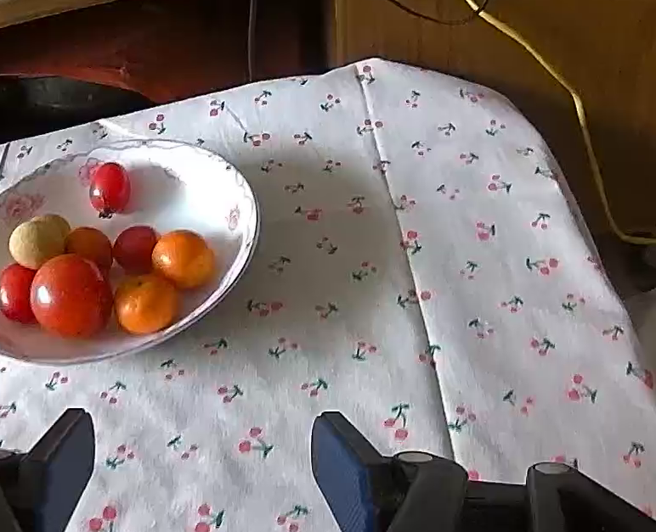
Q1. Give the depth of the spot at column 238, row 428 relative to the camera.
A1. The spot at column 238, row 428 sits about 28.5 cm away.

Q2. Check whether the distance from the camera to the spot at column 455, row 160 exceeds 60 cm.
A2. nope

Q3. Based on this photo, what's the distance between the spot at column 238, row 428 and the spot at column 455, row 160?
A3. That's roughly 22.9 cm.

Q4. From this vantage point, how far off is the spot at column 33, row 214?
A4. 37.7 cm from the camera.

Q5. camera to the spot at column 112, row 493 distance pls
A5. Depth: 25.9 cm.

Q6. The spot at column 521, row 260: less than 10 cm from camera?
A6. nope

